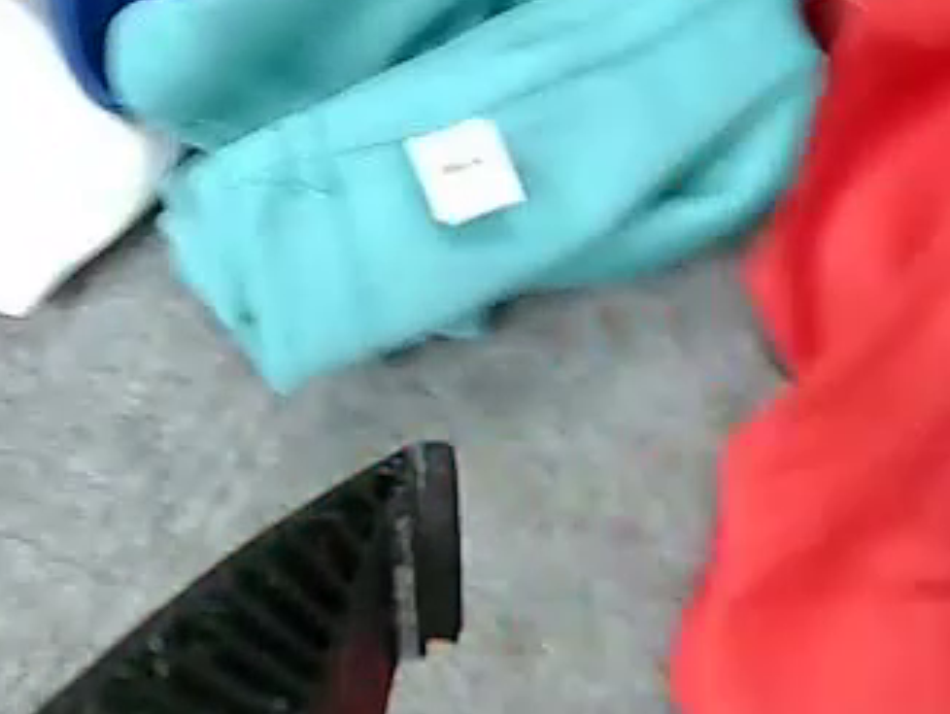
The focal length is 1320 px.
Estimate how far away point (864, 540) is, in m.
0.288
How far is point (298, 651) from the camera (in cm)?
10.2
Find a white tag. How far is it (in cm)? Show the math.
Pixel: (461, 164)
Opposite edges: (449, 125), (480, 213)
Size in pixels = sqrt((480 - 449)^2 + (213 - 125)^2) = 93 px
Actual size ≈ 1.8 cm
Depth = focal length * actual size / size in pixels = 1320 * 1.8 / 93 = 25.5 cm
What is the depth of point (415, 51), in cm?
27.6
